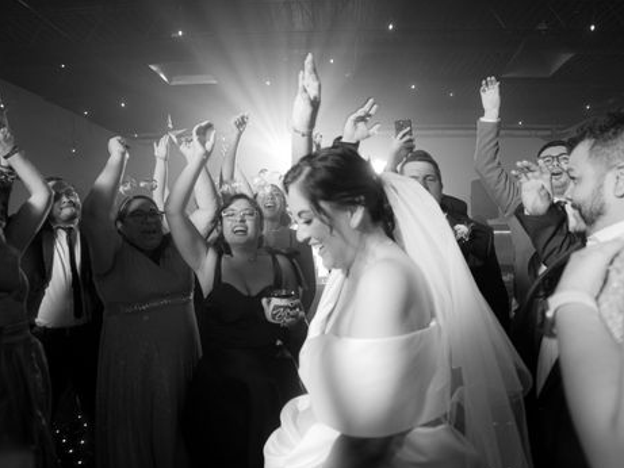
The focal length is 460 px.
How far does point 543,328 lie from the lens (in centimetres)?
159

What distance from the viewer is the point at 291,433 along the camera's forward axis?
1.74 metres

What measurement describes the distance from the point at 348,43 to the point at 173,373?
24.4 feet

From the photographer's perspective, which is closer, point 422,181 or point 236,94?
point 422,181

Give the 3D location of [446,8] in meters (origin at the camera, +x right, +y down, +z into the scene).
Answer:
(2.17, -3.63, 7.42)

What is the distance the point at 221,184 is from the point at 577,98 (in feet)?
34.0

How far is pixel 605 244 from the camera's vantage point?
0.90 meters

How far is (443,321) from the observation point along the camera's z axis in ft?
5.43

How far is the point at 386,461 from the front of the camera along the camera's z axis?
4.67 ft

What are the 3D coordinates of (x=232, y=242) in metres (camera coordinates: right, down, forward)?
(-0.49, 0.06, 2.90)

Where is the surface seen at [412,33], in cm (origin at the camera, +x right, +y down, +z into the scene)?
(177, -353, 811)

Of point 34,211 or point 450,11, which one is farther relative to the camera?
point 450,11

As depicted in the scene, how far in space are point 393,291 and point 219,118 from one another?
12.7 meters

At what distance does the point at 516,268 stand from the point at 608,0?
20.2 ft

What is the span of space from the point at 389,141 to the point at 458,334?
40.9ft

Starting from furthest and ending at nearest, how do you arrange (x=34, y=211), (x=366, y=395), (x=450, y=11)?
(x=450, y=11) > (x=34, y=211) > (x=366, y=395)

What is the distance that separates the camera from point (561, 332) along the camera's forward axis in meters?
0.78

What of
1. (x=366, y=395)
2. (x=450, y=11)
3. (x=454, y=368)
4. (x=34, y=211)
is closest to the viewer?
(x=366, y=395)

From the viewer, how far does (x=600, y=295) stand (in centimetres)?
97

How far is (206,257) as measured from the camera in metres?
2.83

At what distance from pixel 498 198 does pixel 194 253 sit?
2.17 metres

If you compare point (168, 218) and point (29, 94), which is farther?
point (29, 94)

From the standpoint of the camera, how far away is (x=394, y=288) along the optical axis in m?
1.41
